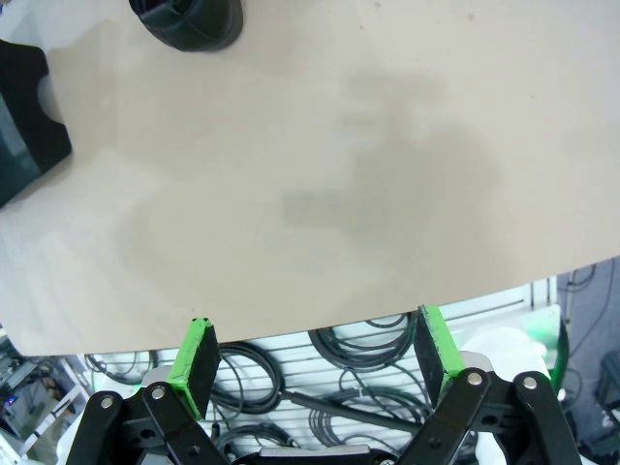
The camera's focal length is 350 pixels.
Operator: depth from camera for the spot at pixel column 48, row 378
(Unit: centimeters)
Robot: ~191.6 cm
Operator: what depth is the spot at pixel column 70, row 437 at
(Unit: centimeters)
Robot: ~52.2 cm
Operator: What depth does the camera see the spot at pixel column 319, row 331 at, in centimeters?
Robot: ~54.8 cm
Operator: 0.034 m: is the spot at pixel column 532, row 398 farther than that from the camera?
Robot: yes
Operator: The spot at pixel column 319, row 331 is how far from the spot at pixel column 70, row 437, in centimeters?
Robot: ~57.9 cm
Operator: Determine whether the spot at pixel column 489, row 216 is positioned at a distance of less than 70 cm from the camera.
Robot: yes
